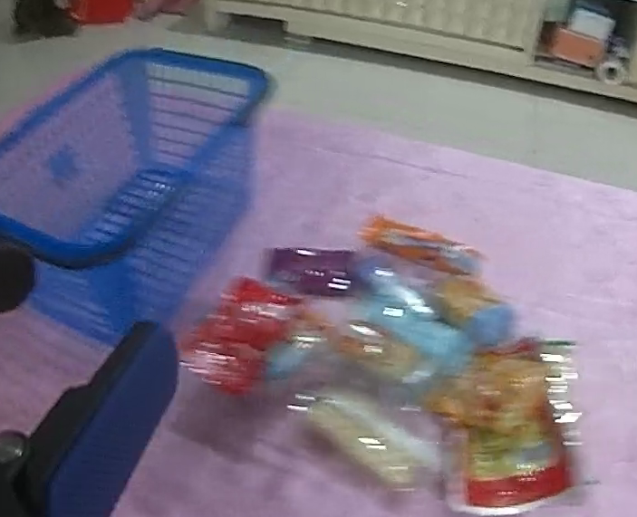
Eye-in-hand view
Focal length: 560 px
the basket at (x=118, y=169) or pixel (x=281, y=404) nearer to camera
pixel (x=281, y=404)

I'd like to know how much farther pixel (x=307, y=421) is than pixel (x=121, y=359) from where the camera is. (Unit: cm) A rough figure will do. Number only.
28

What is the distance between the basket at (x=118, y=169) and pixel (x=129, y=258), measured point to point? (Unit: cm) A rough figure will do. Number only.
23

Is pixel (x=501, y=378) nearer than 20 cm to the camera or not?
Nope.

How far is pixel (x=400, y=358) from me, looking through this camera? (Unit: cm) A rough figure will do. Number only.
38

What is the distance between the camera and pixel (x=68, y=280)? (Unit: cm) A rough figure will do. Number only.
36

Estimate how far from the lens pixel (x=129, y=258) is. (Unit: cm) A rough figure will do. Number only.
34

